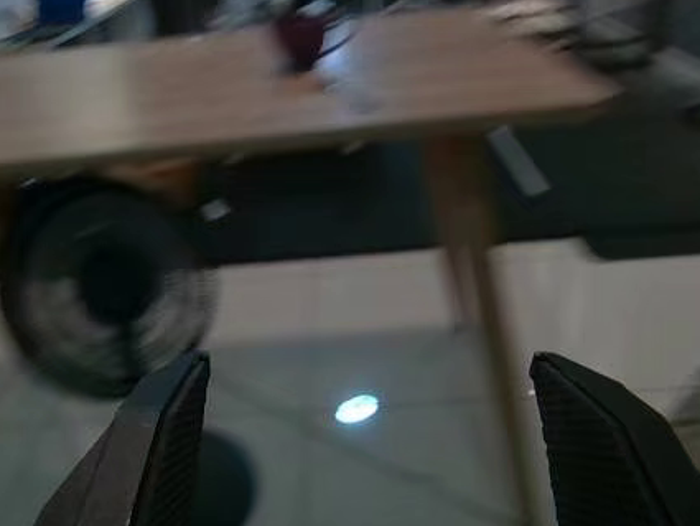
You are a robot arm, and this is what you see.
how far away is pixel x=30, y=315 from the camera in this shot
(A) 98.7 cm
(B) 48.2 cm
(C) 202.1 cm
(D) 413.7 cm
(A)
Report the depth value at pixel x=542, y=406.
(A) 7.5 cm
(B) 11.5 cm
(B)
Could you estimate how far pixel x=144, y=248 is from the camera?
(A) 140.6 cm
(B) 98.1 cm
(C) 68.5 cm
(B)
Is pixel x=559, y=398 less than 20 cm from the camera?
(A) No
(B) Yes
(B)
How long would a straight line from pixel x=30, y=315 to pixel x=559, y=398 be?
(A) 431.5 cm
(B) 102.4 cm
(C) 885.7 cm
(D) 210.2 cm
(B)
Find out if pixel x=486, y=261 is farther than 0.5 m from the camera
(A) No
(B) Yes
(B)
